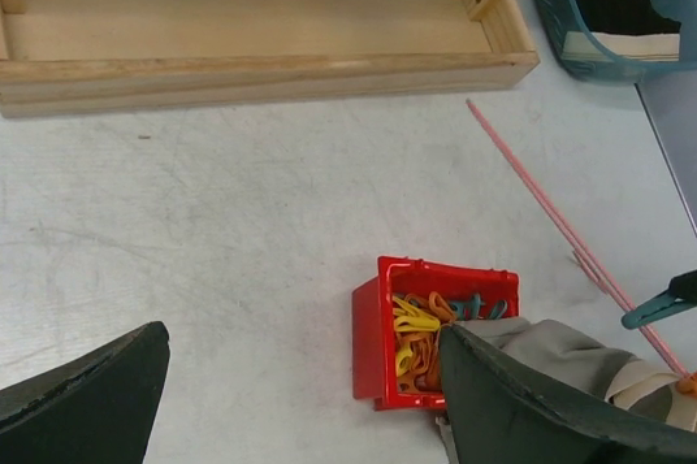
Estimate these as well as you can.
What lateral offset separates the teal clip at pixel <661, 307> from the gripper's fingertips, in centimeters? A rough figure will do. right: 25
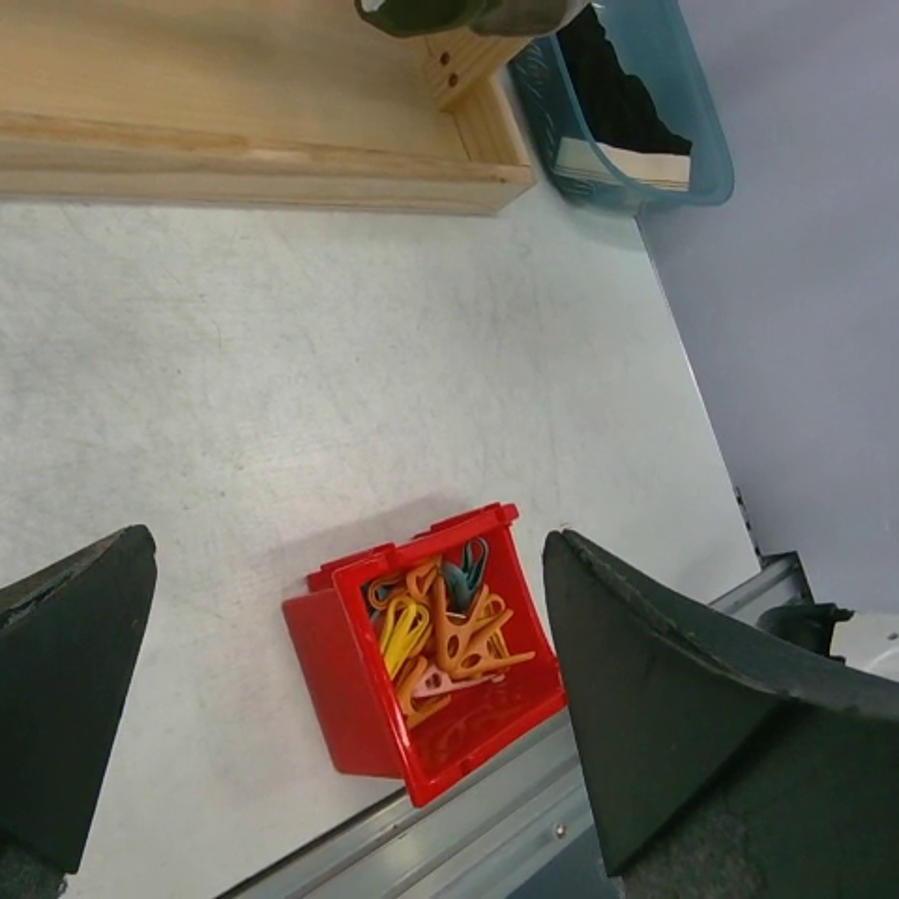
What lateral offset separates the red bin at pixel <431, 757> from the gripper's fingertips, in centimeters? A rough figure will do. right: 3
